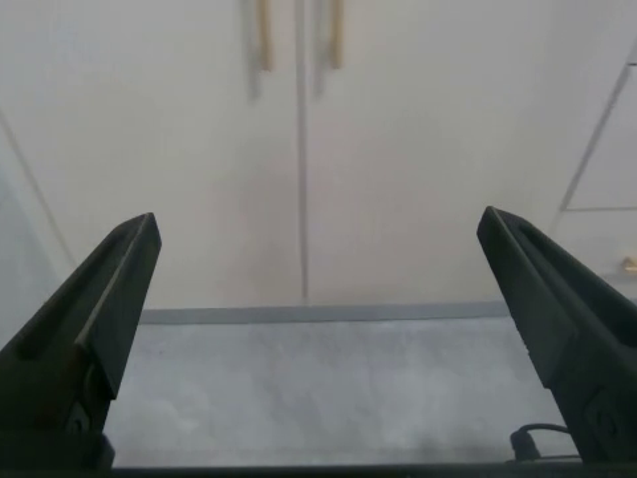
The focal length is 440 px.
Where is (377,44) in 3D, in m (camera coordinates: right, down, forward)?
(0.066, -0.222, 0.498)

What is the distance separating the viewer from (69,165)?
1.796 feet

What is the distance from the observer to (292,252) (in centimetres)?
68.9

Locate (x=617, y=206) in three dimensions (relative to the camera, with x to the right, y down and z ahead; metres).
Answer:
(0.465, -0.050, 0.701)

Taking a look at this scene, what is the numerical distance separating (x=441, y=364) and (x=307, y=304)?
0.27 meters

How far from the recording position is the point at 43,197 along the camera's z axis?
0.57 metres

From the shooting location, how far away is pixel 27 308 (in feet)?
1.99

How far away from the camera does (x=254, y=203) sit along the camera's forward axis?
620 mm

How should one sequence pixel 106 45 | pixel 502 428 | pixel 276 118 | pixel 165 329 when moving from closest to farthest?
pixel 106 45, pixel 276 118, pixel 502 428, pixel 165 329

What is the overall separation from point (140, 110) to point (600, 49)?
55.8 centimetres

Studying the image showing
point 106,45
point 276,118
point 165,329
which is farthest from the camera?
point 165,329

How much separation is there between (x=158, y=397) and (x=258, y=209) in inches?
15.20

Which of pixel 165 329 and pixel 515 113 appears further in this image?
pixel 165 329

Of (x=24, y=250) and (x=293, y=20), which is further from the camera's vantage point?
(x=24, y=250)

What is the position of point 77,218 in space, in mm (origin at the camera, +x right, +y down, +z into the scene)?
(-350, -30, 601)

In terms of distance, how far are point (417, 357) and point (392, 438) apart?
6.57 inches

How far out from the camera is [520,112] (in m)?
0.58

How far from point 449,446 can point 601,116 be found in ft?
1.74

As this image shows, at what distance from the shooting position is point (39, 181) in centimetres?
55.8

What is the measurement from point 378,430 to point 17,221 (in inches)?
25.10

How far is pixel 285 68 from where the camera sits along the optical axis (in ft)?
1.65

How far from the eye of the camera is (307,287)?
74.3 centimetres

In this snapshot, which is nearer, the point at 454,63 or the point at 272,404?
the point at 454,63
